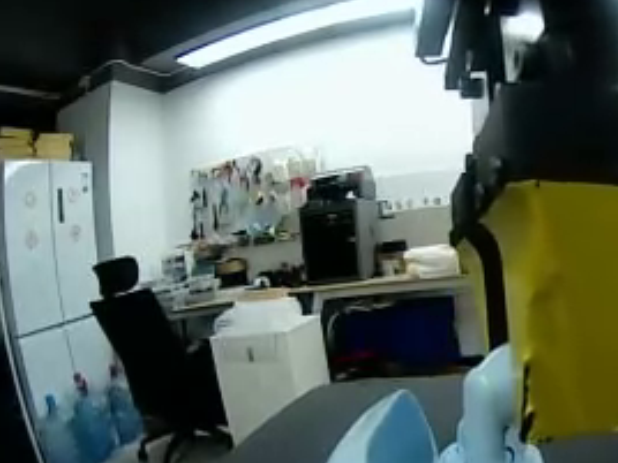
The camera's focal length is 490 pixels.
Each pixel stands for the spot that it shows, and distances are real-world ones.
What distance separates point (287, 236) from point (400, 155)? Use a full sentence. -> The actual distance between point (287, 236) and point (400, 155) is close to 0.95 metres.
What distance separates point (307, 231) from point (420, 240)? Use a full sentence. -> The actual distance between point (307, 231) and point (420, 240) is close to 0.73 metres.
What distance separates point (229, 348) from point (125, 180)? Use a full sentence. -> The actual distance between point (229, 348) and point (125, 180) is close to 2.03 metres.
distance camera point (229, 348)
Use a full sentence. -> The range from the camera to point (229, 348) is 2.27 metres.
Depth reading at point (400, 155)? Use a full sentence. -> The depth at point (400, 155) is 3.16 metres.
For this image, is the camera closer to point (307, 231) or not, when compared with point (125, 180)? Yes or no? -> yes
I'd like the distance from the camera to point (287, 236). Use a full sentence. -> Seen from the camera, point (287, 236) lies at a depth of 3.46 metres.
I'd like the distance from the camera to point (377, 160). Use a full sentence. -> The distance from the camera to point (377, 160) is 3.22 metres.
